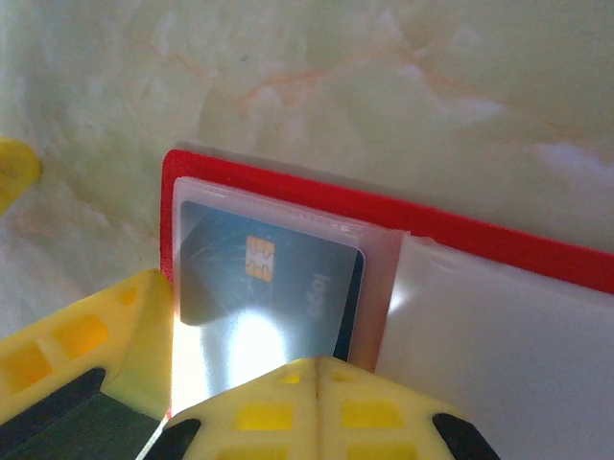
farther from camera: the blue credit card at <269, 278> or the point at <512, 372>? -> the blue credit card at <269, 278>
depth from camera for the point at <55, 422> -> 7.4 cm
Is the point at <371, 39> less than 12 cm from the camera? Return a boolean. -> true
